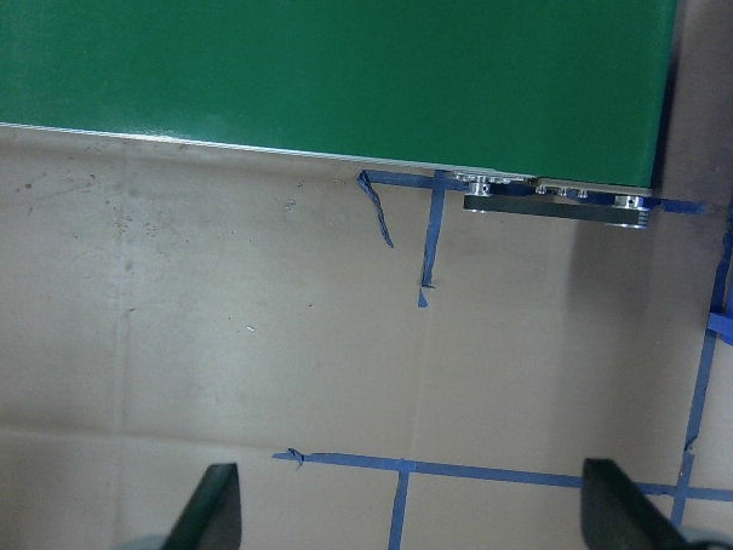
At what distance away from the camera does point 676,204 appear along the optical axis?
17.83 inches

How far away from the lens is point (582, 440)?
0.48m

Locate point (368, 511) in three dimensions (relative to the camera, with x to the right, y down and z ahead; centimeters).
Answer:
(0.2, 20.4, 48.7)

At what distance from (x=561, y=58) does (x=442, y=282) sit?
18.7cm

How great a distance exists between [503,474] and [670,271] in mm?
218

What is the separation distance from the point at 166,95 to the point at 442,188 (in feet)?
0.71

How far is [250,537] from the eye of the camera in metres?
0.49

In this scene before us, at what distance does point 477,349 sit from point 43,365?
0.36m

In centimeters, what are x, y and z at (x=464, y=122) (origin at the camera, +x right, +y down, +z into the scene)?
(6.6, -10.3, 38.0)

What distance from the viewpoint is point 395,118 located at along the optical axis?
38.0 cm

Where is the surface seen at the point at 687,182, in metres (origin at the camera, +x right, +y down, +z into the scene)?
(0.257, -0.074, 0.451)

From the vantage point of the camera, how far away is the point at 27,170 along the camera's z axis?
1.483 ft

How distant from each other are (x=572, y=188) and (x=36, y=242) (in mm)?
417

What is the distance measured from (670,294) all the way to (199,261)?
1.270 ft

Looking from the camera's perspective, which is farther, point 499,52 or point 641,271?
point 641,271

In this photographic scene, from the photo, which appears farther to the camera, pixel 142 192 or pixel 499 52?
pixel 142 192

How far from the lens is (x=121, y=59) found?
37.6cm

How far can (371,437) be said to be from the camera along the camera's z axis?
47.8cm

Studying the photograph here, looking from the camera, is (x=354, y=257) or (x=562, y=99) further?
(x=354, y=257)

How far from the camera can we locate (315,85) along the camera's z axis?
378 mm

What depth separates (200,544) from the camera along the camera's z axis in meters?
0.11
